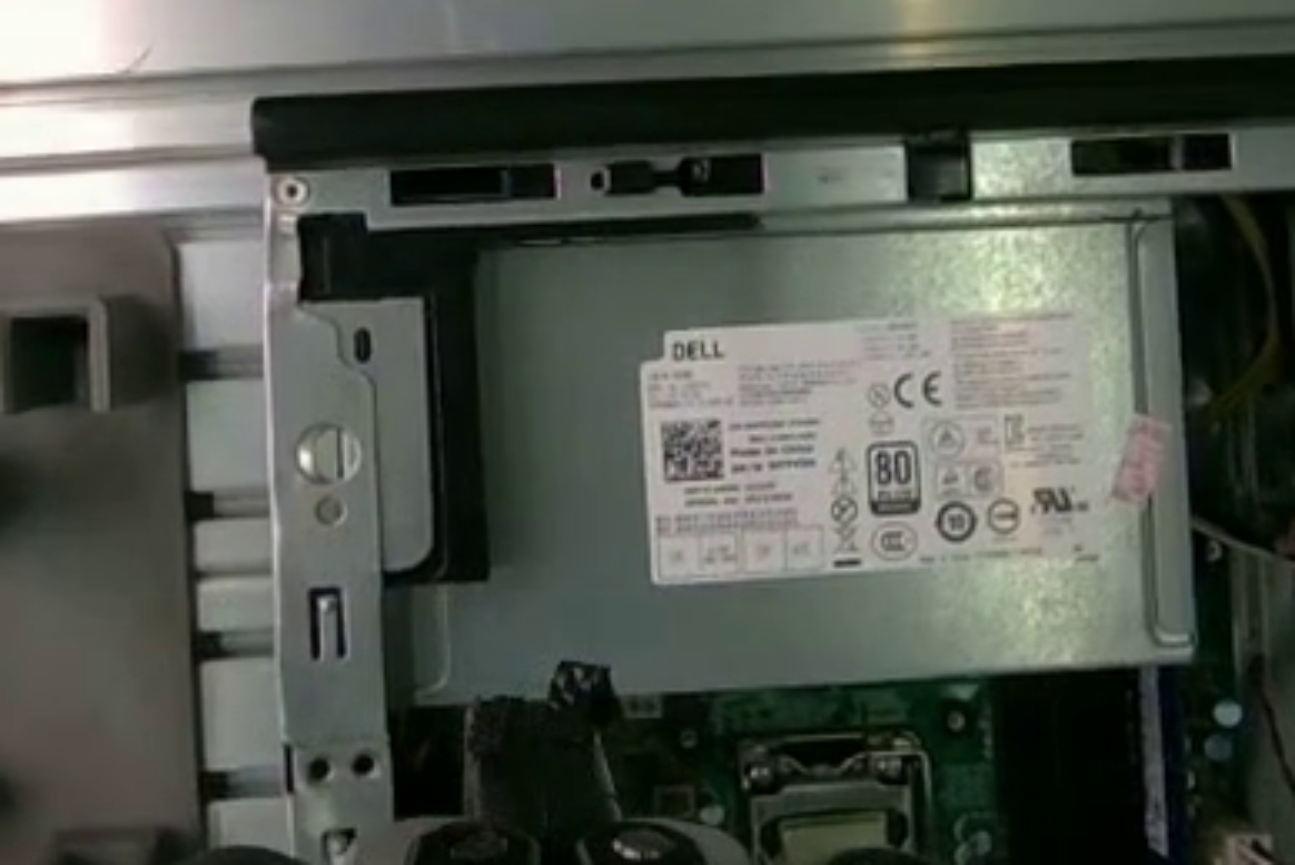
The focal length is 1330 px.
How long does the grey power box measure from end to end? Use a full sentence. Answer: The object referred to as the grey power box is roughly 4.4 inches long.
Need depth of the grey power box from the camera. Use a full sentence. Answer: The distance from the camera to the grey power box is 8.7 inches.
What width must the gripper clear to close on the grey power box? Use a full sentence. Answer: A grasp on the grey power box requires a jaw opening of about 3.0 inches.
